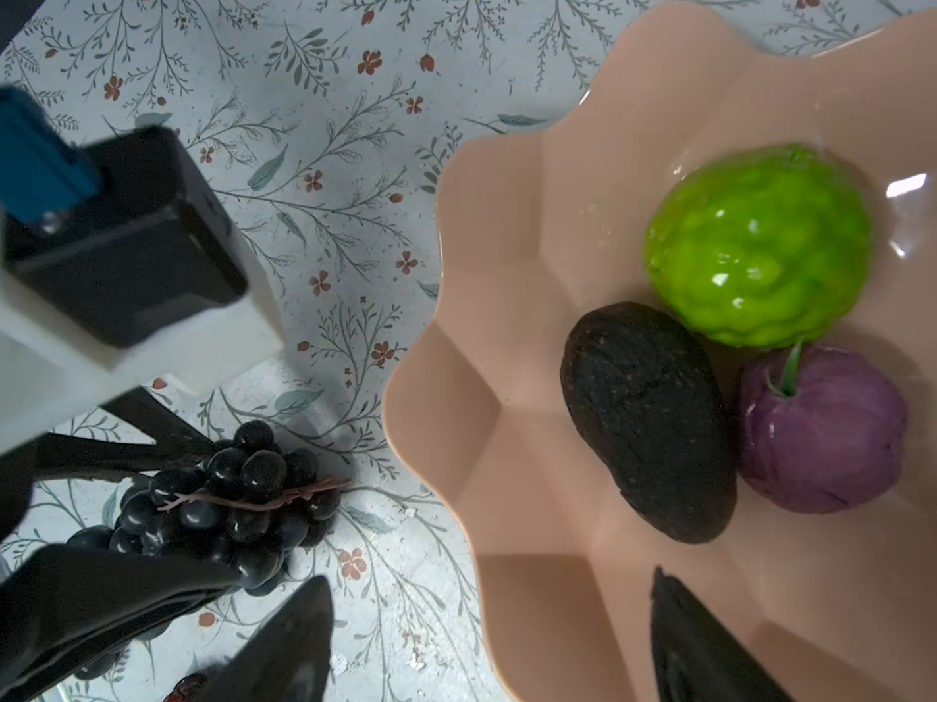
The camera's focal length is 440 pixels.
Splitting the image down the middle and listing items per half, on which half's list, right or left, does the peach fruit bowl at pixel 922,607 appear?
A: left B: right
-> B: right
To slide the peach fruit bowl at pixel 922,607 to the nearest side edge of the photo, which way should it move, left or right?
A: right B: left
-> A: right
